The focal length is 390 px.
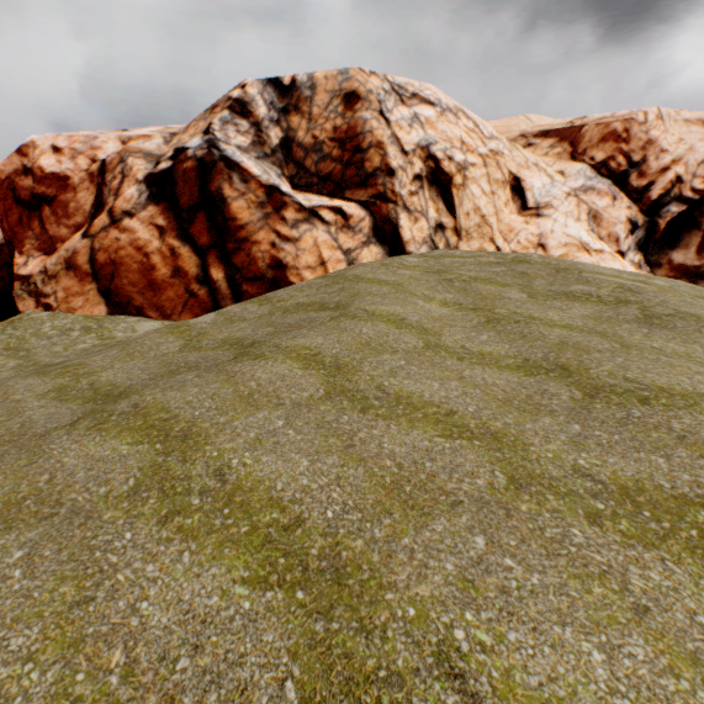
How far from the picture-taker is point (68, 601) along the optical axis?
2951 mm

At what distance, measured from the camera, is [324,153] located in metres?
21.4

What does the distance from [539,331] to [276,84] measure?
69.2ft

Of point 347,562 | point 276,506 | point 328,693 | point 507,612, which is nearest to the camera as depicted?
point 328,693

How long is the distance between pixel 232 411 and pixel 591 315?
10.1 m

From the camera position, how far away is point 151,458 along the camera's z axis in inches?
193

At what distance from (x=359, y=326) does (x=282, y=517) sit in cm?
633

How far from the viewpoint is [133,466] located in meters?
4.74

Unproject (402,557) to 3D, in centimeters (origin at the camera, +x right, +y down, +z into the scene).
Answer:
(43, 178, 341)

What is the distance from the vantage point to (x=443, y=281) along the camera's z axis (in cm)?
1480

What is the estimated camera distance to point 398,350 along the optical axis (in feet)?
27.7

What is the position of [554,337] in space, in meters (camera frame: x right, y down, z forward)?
(4.57, -0.33, 9.18)

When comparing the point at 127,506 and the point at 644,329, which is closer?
the point at 127,506

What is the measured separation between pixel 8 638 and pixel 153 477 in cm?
195

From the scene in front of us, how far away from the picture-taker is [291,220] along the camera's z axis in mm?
19320

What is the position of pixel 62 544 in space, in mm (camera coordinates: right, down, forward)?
(-2745, 1820, 3592)

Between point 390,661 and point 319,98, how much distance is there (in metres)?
25.2

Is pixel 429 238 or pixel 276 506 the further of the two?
pixel 429 238

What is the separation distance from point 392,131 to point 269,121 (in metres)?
6.96

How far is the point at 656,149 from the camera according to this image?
3069 centimetres

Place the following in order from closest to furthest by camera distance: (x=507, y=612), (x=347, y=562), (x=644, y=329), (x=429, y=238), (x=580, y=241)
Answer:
(x=507, y=612)
(x=347, y=562)
(x=644, y=329)
(x=429, y=238)
(x=580, y=241)

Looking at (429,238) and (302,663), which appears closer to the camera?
(302,663)

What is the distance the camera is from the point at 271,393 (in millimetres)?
6505
